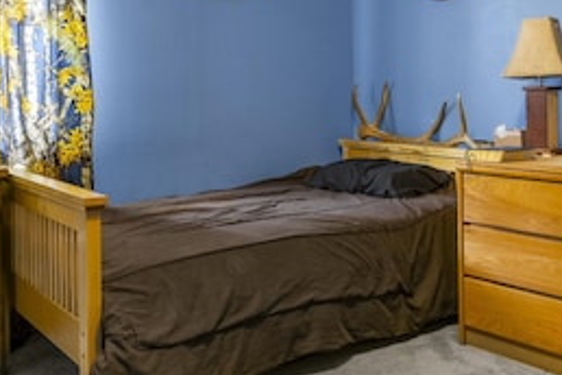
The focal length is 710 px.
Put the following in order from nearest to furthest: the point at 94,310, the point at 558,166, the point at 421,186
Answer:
the point at 94,310
the point at 558,166
the point at 421,186

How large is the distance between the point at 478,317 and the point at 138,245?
55.5 inches

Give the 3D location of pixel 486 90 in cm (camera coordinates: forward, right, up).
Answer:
(365, 108, 51)

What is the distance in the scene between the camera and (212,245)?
253cm

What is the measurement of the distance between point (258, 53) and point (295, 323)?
1838 millimetres

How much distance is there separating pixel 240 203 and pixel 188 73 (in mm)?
858

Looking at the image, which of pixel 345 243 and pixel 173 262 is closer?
pixel 173 262

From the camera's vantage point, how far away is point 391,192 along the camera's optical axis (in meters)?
3.42

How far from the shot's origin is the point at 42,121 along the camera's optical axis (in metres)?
3.22

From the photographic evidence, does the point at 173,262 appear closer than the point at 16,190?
Yes

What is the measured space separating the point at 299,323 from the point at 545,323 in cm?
92

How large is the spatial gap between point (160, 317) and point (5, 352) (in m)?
0.89

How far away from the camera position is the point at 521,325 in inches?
110

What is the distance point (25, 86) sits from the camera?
3146mm

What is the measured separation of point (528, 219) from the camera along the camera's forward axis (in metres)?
2.72

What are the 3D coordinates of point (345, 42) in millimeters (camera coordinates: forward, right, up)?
(4386, 405, 911)

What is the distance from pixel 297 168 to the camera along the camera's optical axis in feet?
14.0

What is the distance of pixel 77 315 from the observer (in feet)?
7.50

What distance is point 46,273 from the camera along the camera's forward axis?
8.35ft

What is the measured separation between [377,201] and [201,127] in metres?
1.09

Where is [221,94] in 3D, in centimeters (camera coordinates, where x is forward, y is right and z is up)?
(391, -33, 52)

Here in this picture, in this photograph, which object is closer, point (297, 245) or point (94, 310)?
point (94, 310)

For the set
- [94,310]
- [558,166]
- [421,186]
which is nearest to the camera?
[94,310]
